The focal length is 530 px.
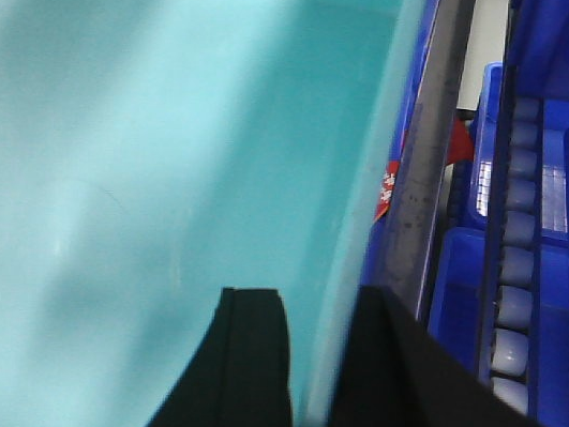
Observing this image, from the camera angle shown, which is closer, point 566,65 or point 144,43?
point 144,43

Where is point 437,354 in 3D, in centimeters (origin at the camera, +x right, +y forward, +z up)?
(2.5, 8.9, -2.3)

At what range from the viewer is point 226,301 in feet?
0.36

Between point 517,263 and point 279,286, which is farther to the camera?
point 517,263

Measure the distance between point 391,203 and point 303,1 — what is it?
20.6 cm

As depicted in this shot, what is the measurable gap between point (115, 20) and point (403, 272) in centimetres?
25.7

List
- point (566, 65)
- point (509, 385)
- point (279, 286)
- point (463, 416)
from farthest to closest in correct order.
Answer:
1. point (566, 65)
2. point (509, 385)
3. point (279, 286)
4. point (463, 416)

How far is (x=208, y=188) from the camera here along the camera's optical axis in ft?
0.72

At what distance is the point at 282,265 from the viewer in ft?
0.69

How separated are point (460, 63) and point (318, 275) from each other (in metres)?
0.38

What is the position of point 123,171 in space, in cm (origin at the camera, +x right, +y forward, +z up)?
(-6.6, 22.0, 1.7)

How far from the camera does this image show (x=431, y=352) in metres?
0.09

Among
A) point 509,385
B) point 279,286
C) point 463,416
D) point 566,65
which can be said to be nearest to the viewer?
point 463,416

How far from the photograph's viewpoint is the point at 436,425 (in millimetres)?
69

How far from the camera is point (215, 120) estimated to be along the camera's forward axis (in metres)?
0.22

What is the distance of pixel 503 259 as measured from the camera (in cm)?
42.2

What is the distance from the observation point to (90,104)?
220mm

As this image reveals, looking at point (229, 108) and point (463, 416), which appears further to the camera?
point (229, 108)

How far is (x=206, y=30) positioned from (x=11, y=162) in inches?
3.79

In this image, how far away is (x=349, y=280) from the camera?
0.11 meters

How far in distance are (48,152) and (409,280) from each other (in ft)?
0.83

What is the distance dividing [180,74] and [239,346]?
15.3 centimetres

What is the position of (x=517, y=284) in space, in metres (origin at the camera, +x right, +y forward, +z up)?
(0.179, 0.409, -0.054)
